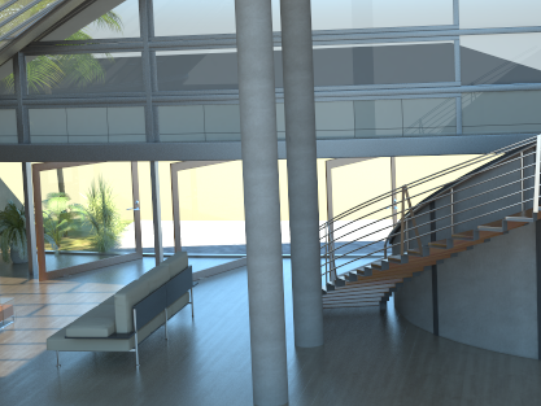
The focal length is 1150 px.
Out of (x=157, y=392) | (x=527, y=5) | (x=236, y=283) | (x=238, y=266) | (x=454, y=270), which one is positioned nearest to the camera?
(x=157, y=392)

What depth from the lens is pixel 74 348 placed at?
14.1 metres

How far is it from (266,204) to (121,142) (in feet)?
24.6

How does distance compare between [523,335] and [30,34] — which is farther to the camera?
[30,34]

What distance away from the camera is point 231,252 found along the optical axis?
64.4 ft

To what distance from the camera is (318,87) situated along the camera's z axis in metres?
18.0

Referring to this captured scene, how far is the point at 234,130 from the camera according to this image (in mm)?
18470

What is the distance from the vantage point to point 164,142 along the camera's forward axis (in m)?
18.6

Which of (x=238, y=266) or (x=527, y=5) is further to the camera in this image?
(x=238, y=266)

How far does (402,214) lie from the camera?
1299cm

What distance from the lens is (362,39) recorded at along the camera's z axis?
17792mm

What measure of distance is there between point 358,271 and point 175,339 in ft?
9.10

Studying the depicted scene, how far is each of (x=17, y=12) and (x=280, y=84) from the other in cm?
417

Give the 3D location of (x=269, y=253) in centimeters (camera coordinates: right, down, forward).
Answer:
(-1, 53, 1205)

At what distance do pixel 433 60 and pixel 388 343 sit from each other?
5.19 metres

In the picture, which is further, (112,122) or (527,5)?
(112,122)

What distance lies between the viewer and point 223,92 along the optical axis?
18.4m

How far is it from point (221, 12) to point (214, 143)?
6.85 ft

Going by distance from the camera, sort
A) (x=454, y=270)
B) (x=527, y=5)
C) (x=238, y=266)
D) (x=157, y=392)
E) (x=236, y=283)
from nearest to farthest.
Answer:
(x=157, y=392) → (x=454, y=270) → (x=527, y=5) → (x=236, y=283) → (x=238, y=266)

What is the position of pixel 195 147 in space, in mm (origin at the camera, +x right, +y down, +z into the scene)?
(-1195, -893, 18393)

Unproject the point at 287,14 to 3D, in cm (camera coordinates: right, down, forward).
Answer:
(21, -230, 1397)

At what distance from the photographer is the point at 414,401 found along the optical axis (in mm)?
12197

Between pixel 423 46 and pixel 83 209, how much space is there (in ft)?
21.5
